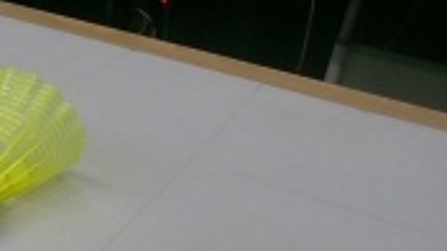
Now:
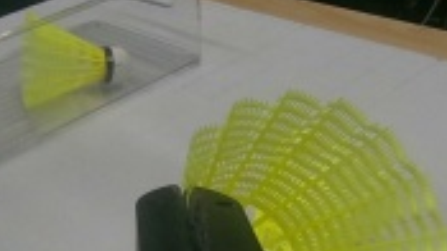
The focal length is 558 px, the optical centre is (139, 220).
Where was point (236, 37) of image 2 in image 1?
out of view
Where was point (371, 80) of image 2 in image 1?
[76, 63]
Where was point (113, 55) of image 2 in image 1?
out of view
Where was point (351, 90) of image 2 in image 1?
[59, 70]
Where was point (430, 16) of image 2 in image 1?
hidden
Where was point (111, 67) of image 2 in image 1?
out of view
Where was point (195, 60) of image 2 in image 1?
out of view
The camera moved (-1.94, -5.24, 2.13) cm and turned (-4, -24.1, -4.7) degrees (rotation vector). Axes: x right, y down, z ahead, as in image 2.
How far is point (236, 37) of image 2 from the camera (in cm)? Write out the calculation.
Same point in image 1: out of view, so can't triangulate
Depth ≈ 47.4 cm
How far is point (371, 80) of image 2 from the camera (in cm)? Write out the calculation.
Same point in image 1: (76, 63)
Lens distortion: small
With the camera's turn undone = (76, 63) rotated by (4, 24.1, 4.7) degrees = (334, 16)
Parallax in y = 16 - 80 = -64 px
Pixels from centre = 16 - 220 = -204 px
Depth = (focal length · move down - pixels from centre · move ahead) / parallax = (558 · (-5.24) - (-204) · 2.13) / (-64) = (-2923.92 - (-434.52)) / (-64) = -2489.4 / (-64) = 38.9 cm
